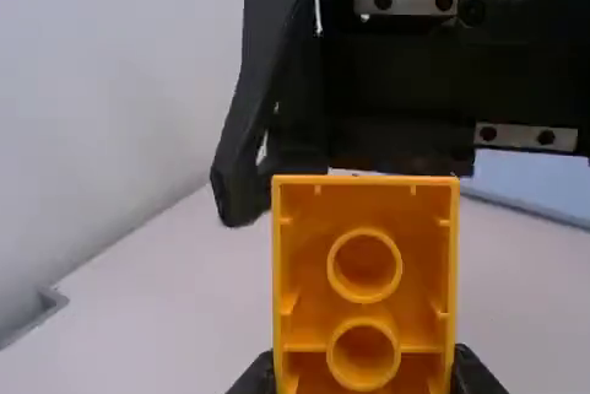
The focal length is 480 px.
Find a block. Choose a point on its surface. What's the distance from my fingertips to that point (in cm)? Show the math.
Where the fingertips would meet: pixel (365, 373), depth ≈ 9.5 cm
Block: pixel (364, 244), depth ≈ 8.8 cm
Ahead = object depth − fingertip depth = 8.8 − 9.5 = -0.7 cm
Right of the fingertips ≈ 0.0 cm
Down from the fingertips ≈ -2.6 cm
Straight-line distance = √(ahead² + right² + down²) = √((-0.7)² + 0.0² + (-2.6)²) = 2.7 cm
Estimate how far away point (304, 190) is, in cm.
8.5
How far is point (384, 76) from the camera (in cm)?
15.8
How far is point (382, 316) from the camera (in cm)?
8.8
